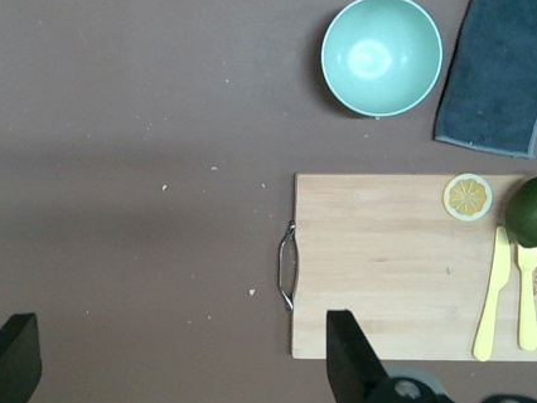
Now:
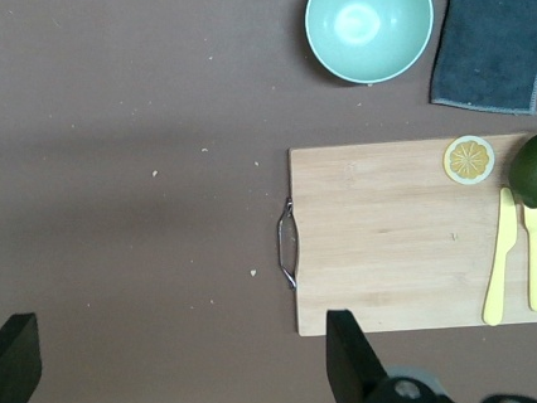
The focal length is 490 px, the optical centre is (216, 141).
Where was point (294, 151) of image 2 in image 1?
[301, 176]
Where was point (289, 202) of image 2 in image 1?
[292, 225]
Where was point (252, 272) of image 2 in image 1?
[251, 292]
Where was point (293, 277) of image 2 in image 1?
[290, 299]
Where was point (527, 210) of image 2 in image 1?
[521, 250]
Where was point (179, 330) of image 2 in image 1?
[175, 344]
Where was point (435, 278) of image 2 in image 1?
[428, 310]
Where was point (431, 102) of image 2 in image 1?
[435, 139]
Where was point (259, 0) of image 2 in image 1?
[277, 30]
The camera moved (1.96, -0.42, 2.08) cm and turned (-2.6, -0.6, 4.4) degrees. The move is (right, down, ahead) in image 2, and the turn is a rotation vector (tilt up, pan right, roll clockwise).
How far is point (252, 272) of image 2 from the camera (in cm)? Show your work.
Match in image 1: (251, 292)
Lens distortion: small
Corrected for the turn = (251, 292) rotated by (2.6, 0.6, -4.4) degrees = (266, 265)
Parallax in x = 266 − 252 = 14 px
Pixels from centre = 266 − 216 = 50 px
Depth = (focal length × move right − pixels from centre × move ahead) ÷ parallax = (490 × 1.96 − 50 × 2.08) ÷ 14 = (960.4 − 104) ÷ 14 = 856.4 ÷ 14 = 61.2 cm
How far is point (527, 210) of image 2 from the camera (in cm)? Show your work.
Match in image 1: (521, 250)
Lens distortion: small
Corrected for the turn = (521, 250) rotated by (2.6, 0.6, -4.4) degrees = (532, 204)
Parallax in y = 204 − 210 = -6 px, too small to triangulate
Estimated depth ≈ 57.1 cm
